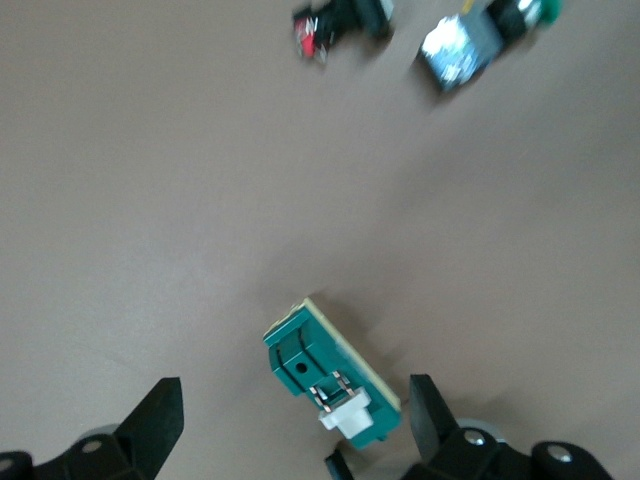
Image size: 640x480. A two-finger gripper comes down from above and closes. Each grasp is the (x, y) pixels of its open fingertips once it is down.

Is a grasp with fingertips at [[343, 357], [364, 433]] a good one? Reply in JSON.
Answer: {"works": false, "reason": "too_narrow"}

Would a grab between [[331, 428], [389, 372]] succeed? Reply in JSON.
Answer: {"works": true}

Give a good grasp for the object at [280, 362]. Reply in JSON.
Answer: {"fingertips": [[305, 403], [364, 345]]}

